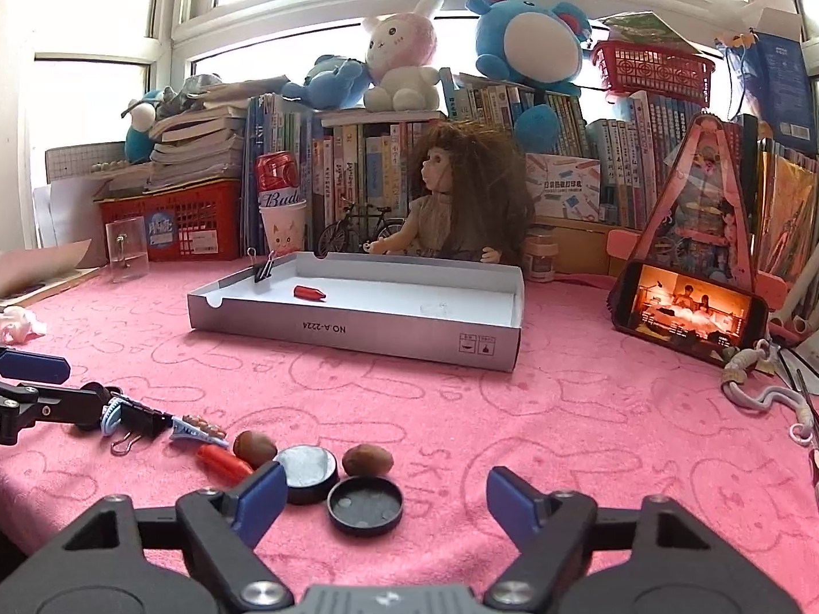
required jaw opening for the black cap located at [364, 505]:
34 mm
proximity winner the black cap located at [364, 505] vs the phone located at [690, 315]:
The black cap
